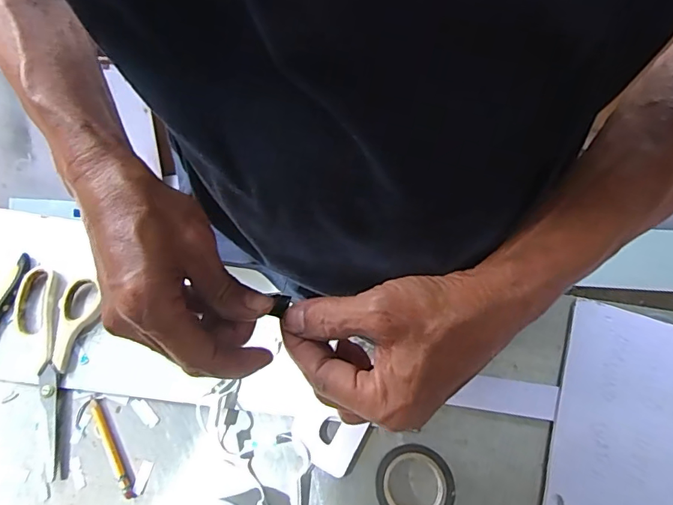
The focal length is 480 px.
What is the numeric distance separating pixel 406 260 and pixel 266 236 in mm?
92

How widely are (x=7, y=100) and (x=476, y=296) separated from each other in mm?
1415

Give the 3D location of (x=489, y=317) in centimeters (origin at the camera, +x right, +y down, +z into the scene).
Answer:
(7.5, 3.2, 24.0)

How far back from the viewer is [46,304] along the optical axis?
0.443m

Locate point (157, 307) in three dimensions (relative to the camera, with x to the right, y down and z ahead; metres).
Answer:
(-0.088, 0.027, 0.232)

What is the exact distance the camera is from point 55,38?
0.278m

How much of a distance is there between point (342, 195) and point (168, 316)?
0.115 meters

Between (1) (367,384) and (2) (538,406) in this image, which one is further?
(2) (538,406)

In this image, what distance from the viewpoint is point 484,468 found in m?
0.396

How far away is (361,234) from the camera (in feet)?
0.967

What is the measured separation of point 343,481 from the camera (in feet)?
1.302

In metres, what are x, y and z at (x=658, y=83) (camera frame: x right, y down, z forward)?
(0.191, -0.101, 0.290)

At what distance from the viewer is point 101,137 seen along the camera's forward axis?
25.3 centimetres

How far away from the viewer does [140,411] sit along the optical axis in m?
0.417

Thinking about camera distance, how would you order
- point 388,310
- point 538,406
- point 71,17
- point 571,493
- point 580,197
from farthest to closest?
point 538,406
point 571,493
point 71,17
point 580,197
point 388,310

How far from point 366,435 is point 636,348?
0.814ft

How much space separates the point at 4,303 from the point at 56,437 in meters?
0.141

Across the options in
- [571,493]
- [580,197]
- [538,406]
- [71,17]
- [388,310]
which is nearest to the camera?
[388,310]

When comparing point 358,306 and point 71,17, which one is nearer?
point 358,306

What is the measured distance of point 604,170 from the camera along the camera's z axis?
0.901 ft

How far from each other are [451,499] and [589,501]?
106 mm

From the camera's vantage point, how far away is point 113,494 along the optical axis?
390mm

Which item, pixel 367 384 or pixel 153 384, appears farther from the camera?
pixel 153 384
